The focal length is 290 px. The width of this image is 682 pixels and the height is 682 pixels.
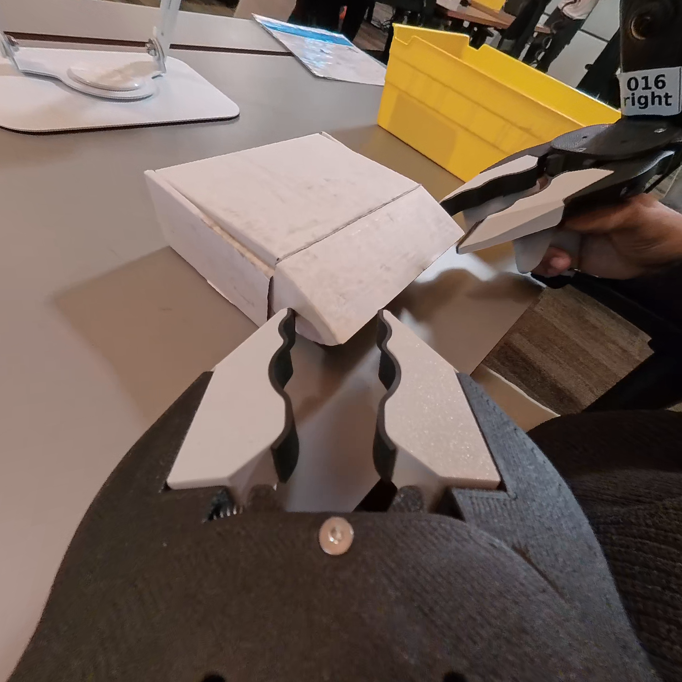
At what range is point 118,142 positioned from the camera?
26.1 centimetres

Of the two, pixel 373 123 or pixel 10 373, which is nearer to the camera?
pixel 10 373

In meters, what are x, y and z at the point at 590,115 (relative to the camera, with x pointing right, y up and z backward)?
(0.352, 0.317, -0.403)

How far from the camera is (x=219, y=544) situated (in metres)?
0.049

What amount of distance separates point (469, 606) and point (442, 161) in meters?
0.476

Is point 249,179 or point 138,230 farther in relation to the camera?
point 138,230

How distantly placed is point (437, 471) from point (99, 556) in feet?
0.218

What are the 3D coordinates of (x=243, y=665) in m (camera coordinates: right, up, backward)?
(-0.013, -0.043, -0.038)

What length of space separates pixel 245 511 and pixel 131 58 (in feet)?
1.728

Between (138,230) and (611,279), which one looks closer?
(138,230)

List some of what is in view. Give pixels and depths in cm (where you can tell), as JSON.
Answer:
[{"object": "clear stand", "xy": [111, 85]}, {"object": "white mailer box", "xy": [287, 206], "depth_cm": 16.7}, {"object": "printed sheet", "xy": [324, 51], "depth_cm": 57.8}, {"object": "grey table", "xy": [92, 332], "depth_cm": 16.1}, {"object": "yellow bin", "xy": [480, 111], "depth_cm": 33.8}]

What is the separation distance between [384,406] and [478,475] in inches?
1.11

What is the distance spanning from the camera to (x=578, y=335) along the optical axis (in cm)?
147.0

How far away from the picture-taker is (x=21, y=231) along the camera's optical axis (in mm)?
184

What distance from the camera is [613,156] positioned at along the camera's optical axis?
18.8cm

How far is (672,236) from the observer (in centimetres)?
22.8

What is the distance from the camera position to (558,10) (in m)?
2.903

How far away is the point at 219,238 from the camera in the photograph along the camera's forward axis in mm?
153
